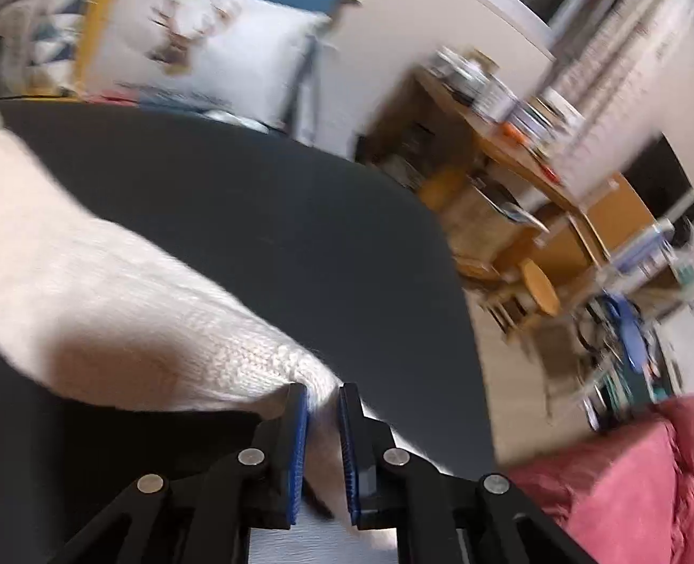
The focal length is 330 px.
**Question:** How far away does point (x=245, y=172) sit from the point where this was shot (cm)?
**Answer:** 28.1 centimetres.

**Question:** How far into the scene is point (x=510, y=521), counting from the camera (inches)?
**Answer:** 1.9 inches.

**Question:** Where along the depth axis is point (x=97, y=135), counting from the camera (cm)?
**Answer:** 23.3 centimetres.

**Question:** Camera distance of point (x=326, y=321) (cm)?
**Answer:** 22.8 centimetres.

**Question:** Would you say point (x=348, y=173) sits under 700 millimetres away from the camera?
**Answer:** Yes.

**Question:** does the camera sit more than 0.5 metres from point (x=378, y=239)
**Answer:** No.

